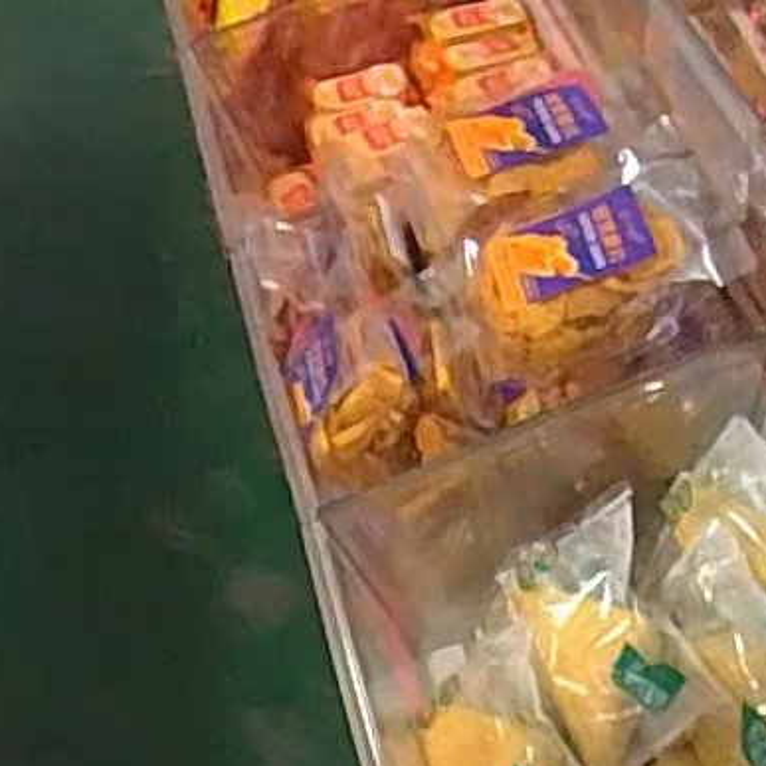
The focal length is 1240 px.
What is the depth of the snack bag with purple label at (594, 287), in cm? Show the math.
Edge pixels: (479, 317), (706, 237)
Physical span ≈ 13.7 cm
Apparent span = √((706 − 479)² + (317 − 237)²) = 241 px
Depth = focal length × physical span ÷ apparent span = 1240 × 13.7 ÷ 241 = 70.5 cm
